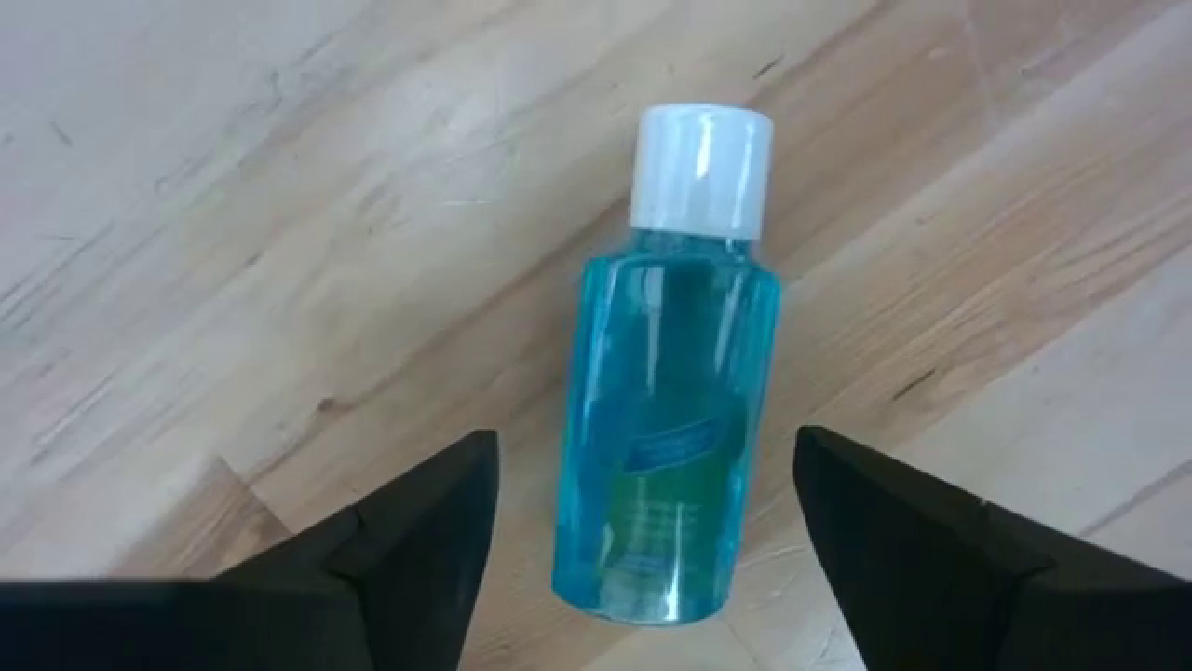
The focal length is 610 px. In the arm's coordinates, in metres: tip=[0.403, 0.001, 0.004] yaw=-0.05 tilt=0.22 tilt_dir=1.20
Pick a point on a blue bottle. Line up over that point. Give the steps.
Blue bottle: at (663, 410)
Going straight down, the gripper lands at: (655, 446)
Gap right in the image ~ 0.000 m
Gap up in the image ~ 0.009 m
Image right, in the arm's axes = (cos(yaw), sin(yaw)) = (cos(-0.05), sin(-0.05)) = (0.999, -0.050)
Image up, in the arm's axes = (-sin(yaw), cos(yaw)) = (0.050, 0.999)
Move = gap right * image right + gap up * image up = 0.000 * (0.999, -0.050) + 0.009 * (0.050, 0.999) = (0.000, 0.009) m
New position = tip + move = (0.403, 0.001) + (0.000, 0.009) = (0.403, 0.010) m
Distance to move = sqrt(0.000**2 + 0.009**2) = 0.009 m
Lined up already (within 0.02 m)? 0.009 < 0.02, so yes
